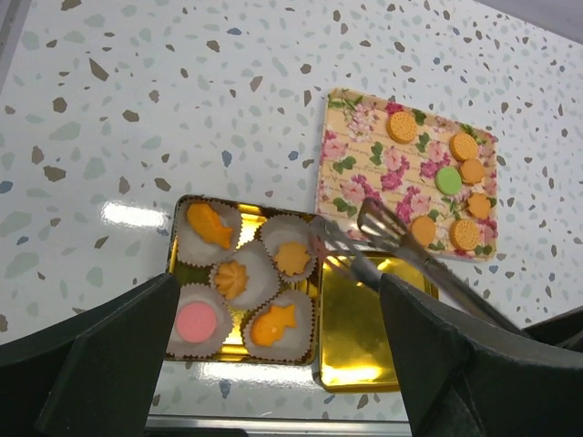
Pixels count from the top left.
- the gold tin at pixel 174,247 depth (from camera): 38.8 centimeters
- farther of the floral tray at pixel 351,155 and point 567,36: Point 567,36
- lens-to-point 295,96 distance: 49.4 centimeters
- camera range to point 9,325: 35.3 centimeters
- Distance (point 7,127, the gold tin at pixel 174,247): 22.4 centimeters
